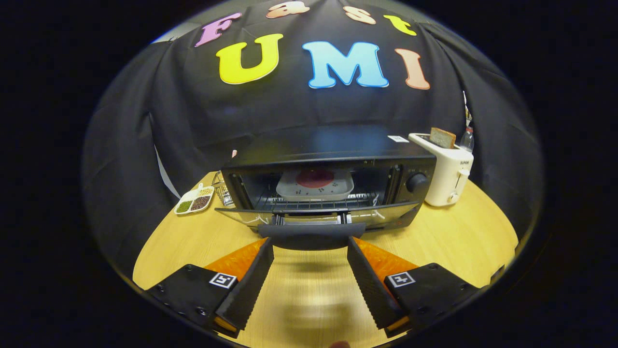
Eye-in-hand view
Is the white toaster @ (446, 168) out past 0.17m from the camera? Yep
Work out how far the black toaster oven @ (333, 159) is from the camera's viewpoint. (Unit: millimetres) 200mm
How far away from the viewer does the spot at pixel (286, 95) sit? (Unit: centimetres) 55.8cm
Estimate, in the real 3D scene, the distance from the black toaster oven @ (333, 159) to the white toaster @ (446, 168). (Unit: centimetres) 27.9cm
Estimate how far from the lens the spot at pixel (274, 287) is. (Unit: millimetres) 204mm
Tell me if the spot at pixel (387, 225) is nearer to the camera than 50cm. Yep
